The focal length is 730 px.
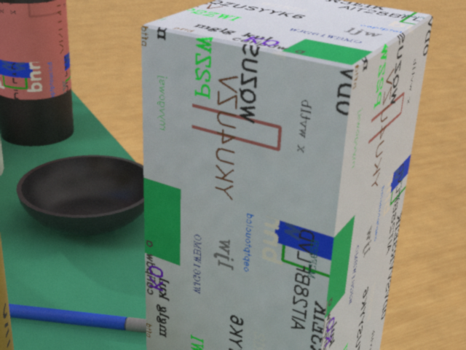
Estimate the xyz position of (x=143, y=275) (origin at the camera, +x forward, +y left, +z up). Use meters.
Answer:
(0.430, 0.053, -0.059)

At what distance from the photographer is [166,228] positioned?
22.9 centimetres

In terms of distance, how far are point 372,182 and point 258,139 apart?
1.62 inches

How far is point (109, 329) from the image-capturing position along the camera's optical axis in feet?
1.256

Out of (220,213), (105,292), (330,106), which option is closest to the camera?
(330,106)

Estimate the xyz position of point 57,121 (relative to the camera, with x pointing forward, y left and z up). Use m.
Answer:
(0.588, 0.142, 0.043)

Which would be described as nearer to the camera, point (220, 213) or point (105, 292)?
point (220, 213)

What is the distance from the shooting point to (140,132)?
262.4 cm

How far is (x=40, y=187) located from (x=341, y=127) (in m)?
0.346

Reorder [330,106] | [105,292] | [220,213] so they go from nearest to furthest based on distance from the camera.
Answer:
[330,106], [220,213], [105,292]

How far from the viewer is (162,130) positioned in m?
0.215

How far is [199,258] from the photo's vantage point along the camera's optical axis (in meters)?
0.226

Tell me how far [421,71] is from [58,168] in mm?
328

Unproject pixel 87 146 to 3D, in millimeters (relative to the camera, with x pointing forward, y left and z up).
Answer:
(591, 118, 23)

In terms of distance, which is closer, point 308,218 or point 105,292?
point 308,218

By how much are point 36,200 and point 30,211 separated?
0.124 ft

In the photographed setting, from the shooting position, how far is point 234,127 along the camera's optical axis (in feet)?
0.661

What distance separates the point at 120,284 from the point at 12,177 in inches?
6.43

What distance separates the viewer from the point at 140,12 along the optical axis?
4.221 meters

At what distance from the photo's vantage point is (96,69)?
3.244 m

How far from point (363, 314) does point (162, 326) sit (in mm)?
69

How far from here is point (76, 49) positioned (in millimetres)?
3500
